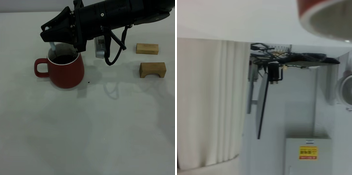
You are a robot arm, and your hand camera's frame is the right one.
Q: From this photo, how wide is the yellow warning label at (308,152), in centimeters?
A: 14.0 centimeters or so.
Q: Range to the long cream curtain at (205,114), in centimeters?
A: Close to 61.9 centimeters.
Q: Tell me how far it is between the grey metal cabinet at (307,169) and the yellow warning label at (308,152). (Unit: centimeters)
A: Roughly 13.4 centimeters.
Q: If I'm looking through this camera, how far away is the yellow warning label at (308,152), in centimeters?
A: I'd estimate 212.6 centimeters.
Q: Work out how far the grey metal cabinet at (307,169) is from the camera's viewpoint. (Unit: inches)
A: Its depth is about 84.4 inches.
